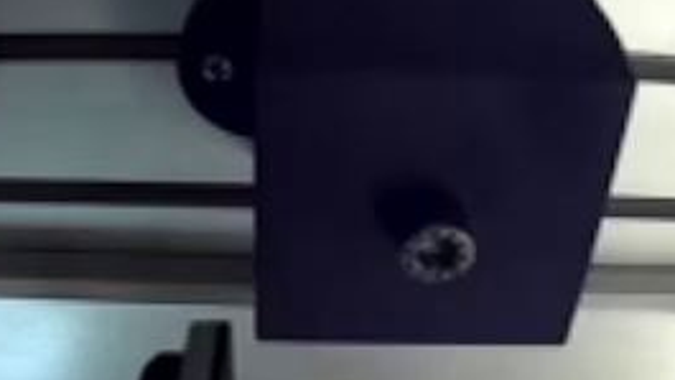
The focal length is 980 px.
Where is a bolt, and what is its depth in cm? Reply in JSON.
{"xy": [434, 246], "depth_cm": 20.2}
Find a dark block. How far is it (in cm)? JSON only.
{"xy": [434, 47], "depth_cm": 18.8}
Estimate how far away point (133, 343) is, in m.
0.314
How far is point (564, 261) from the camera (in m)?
0.210
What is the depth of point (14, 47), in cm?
26.3
